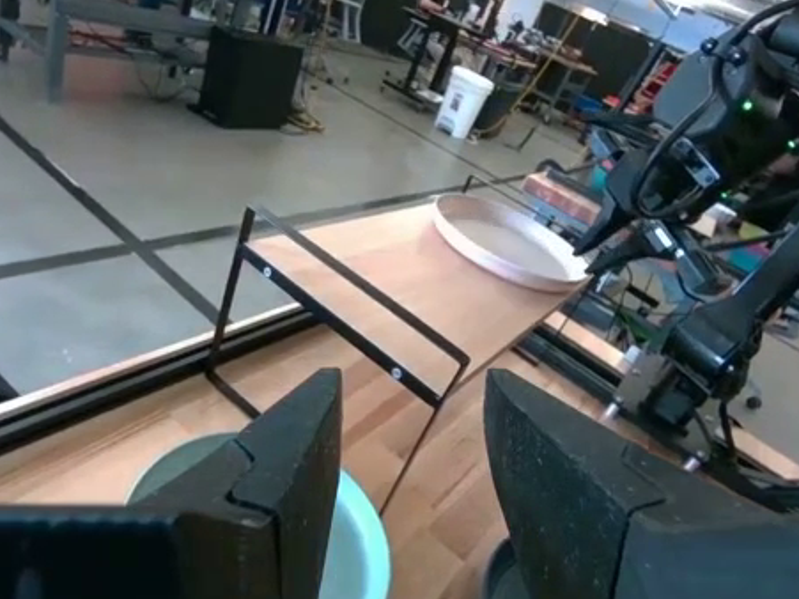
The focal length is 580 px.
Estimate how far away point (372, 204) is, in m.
3.59
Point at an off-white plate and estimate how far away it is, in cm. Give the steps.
Location: (489, 231)
Edge pixels: (434, 206), (582, 280)
Size in the image = √((582 - 434)² + (280 - 206)²) = 165 px
True size ≈ 18.9 cm
Distance = focal length × true size / size in the image = 580 × 18.9 / 165 = 66.4 cm
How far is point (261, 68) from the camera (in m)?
3.71
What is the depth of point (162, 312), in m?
2.00
